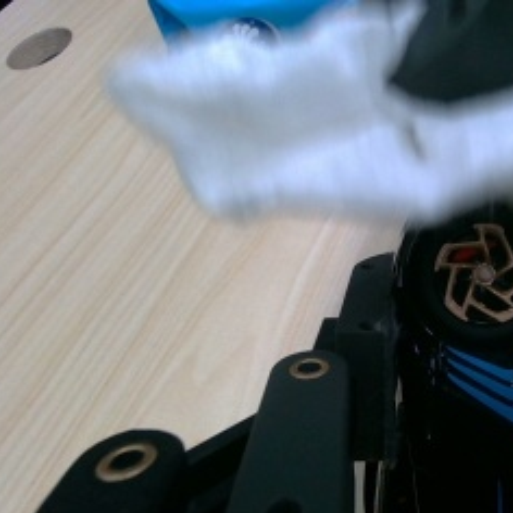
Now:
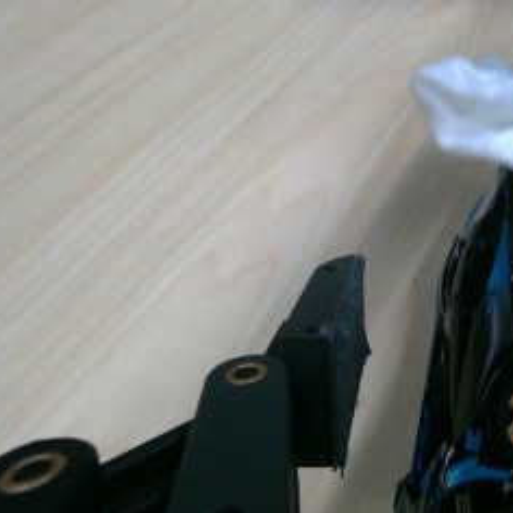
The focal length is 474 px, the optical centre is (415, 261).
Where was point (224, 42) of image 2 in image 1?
[149, 199]
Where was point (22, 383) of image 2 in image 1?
out of view
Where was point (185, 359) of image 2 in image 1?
out of view
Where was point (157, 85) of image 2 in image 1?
[89, 267]
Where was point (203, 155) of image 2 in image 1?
[131, 334]
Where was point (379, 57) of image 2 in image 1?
hidden
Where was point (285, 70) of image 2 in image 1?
[206, 213]
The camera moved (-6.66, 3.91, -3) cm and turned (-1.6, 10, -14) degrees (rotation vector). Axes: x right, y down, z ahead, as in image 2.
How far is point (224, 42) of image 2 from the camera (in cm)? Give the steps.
In image 1: (149, 199)
Lens distortion: small
With the camera's turn undone = (149, 199) rotated by (1.6, -10, 14) degrees = (55, 95)
Parallax in x = 55 − 224 = -169 px
Pixels from centre = 55 − 415 = -360 px
Depth = (focal length × move right − pixels from centre × move ahead) / parallax = (474 × (-6.66) − (-360) × (-3)) / (-169) = (-3156.84 − 1080) / (-169) = -4236.84 / (-169) = 25.1 cm
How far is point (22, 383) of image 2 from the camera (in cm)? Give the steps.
In image 1: out of view, so can't triangulate
Estimated depth ≈ 15.7 cm
